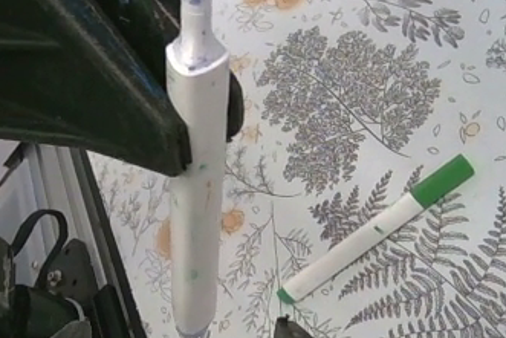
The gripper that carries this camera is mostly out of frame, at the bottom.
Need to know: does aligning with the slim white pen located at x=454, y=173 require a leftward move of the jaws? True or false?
false

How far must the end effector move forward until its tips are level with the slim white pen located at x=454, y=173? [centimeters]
approx. 14.2 centimeters

